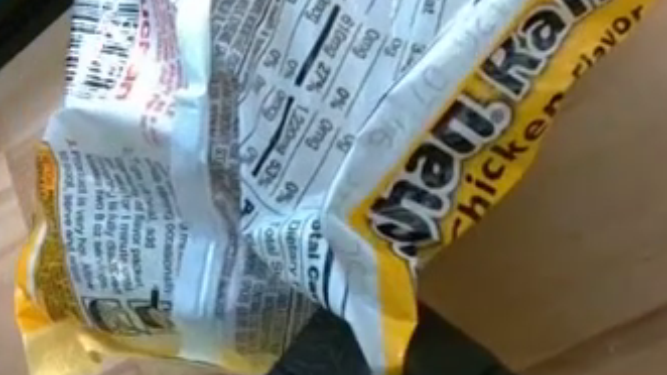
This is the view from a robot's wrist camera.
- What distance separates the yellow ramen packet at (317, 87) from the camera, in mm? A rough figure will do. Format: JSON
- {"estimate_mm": 87}
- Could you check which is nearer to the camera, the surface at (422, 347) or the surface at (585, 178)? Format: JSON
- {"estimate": "surface at (422, 347)"}
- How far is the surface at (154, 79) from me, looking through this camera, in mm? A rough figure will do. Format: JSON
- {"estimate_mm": 94}
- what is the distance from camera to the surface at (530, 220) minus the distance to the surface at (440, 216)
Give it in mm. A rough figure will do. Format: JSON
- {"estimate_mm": 35}
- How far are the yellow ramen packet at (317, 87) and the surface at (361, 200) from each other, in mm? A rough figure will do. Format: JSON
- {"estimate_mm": 16}
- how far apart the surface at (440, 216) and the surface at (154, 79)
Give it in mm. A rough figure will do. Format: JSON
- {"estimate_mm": 45}
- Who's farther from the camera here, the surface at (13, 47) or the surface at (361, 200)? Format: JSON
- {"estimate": "surface at (13, 47)"}
